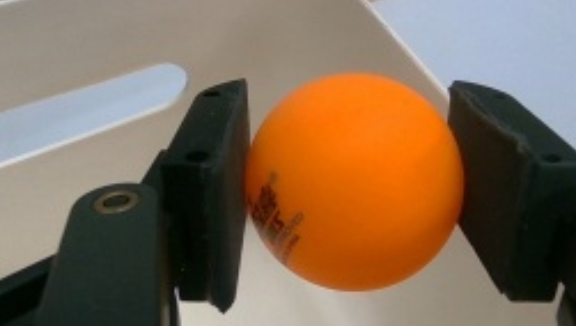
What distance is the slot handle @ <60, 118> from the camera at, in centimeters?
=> The slot handle @ <60, 118> sits about 29.4 cm away.
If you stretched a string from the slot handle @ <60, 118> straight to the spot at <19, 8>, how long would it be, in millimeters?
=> I get 167 mm.
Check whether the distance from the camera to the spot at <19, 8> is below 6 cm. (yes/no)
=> No.
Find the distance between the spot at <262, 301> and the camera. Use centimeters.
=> It's about 23.9 cm away.
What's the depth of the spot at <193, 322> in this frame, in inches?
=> Approximately 9.2 in.
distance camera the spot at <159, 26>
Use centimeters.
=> Its depth is about 16.2 cm.
